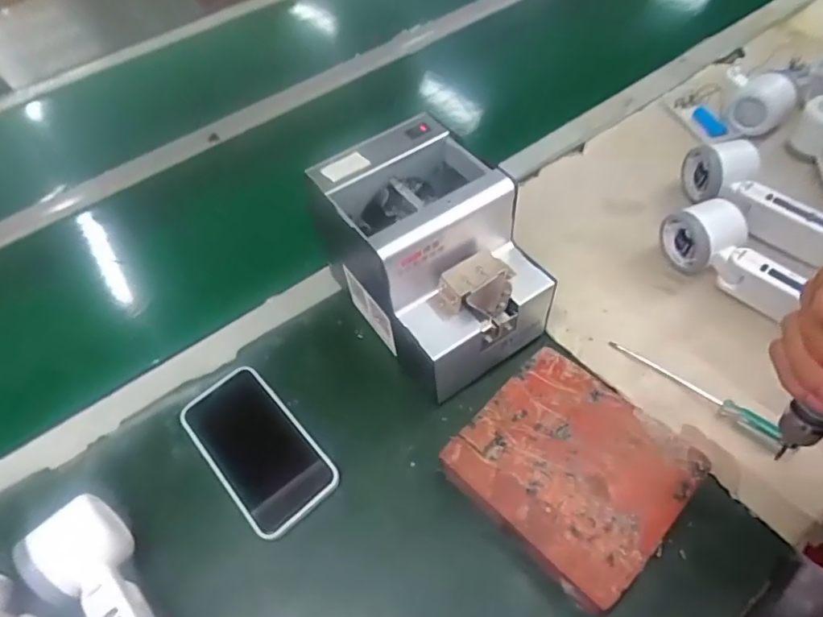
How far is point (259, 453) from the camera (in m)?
0.42
